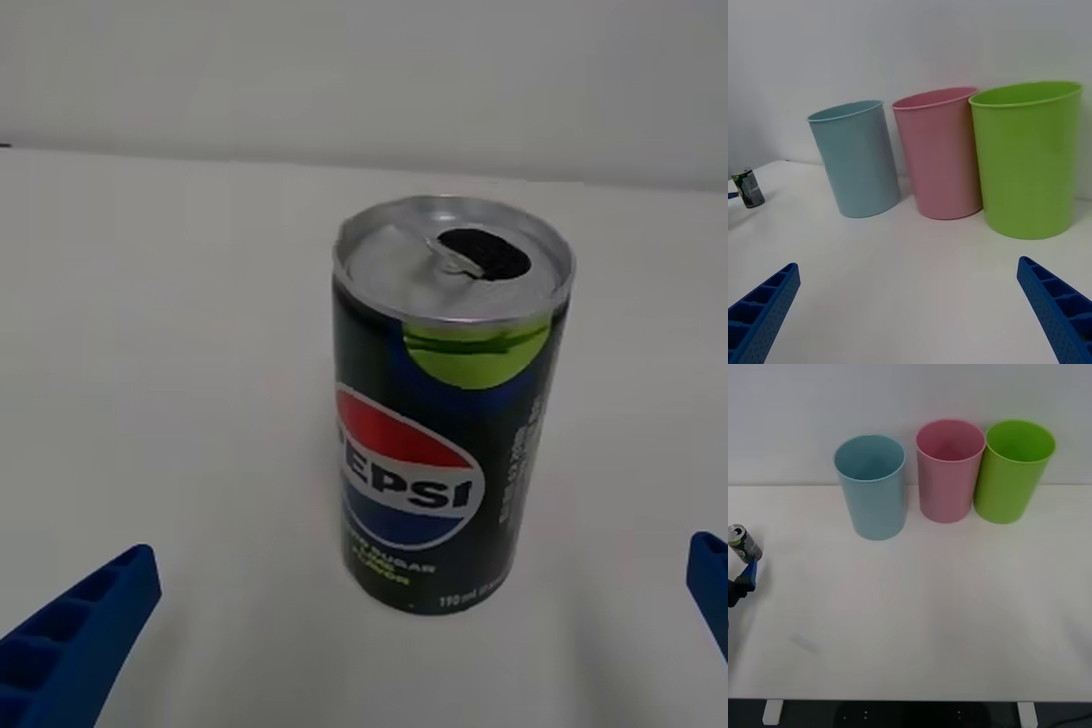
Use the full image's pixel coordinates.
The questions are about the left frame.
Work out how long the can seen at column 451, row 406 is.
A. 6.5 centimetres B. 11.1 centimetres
B
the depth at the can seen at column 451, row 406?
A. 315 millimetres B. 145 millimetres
B
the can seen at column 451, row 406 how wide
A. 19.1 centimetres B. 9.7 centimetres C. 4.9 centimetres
C
